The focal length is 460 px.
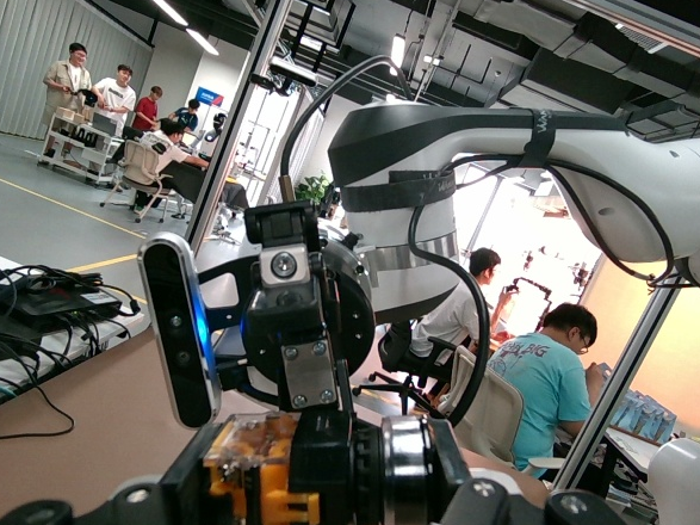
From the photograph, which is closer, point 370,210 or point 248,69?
point 370,210

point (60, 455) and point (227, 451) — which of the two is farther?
point (60, 455)

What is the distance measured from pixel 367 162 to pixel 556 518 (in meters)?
0.304

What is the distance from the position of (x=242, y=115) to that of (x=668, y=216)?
3.115ft

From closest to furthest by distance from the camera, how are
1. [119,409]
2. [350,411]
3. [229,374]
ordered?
[350,411], [229,374], [119,409]

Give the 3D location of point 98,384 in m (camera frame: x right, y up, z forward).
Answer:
(-0.488, -0.237, 0.893)

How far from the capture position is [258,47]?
1077 millimetres

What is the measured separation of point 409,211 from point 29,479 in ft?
2.109

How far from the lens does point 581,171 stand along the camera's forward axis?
385 mm

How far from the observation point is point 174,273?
174 mm

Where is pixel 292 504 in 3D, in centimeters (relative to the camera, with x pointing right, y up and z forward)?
(-1.5, -6.5, 12.3)

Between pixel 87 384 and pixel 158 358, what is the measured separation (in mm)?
205

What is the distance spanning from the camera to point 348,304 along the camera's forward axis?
213 mm

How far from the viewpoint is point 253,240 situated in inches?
6.53

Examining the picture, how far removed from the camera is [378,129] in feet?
1.191

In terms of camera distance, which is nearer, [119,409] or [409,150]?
[409,150]

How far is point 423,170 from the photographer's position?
36.8 cm

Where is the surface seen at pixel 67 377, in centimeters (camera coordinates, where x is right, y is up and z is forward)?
(-53.7, -21.9, 87.5)

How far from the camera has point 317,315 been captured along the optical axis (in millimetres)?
157

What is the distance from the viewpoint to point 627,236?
1.345ft

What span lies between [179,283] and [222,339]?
0.132ft

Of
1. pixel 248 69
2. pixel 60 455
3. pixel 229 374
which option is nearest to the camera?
pixel 229 374

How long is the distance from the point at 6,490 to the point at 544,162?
750 mm
